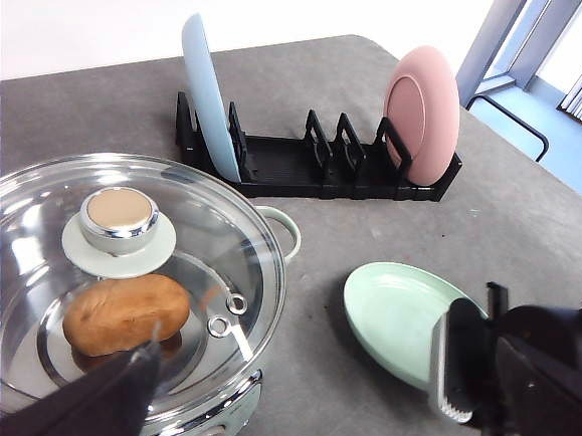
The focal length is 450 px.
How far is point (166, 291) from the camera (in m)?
0.378
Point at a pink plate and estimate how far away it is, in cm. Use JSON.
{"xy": [420, 104], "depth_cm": 61.9}
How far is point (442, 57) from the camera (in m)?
0.611
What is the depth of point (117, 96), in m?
0.691
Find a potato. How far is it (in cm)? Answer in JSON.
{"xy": [115, 315], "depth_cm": 35.4}
